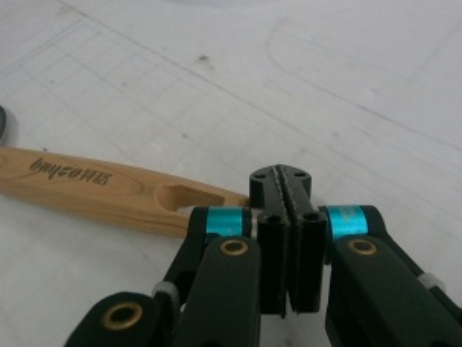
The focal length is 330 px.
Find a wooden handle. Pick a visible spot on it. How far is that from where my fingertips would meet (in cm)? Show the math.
Where the fingertips would meet: at (269, 201), depth ≈ 11.2 cm
Wooden handle: at (111, 194), depth ≈ 11.6 cm
Ahead = object depth - fingertip depth = 11.6 - 11.2 = 0.4 cm
Right of the fingertips ≈ -5.5 cm
Down from the fingertips ≈ -0.2 cm
Straight-line distance = sqrt(ahead^2 + right^2 + down^2) = sqrt(0.4^2 + (-5.5)^2 + (-0.2)^2) = 5.5 cm
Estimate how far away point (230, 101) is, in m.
0.156
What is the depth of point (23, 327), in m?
0.113
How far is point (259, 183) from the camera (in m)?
0.094
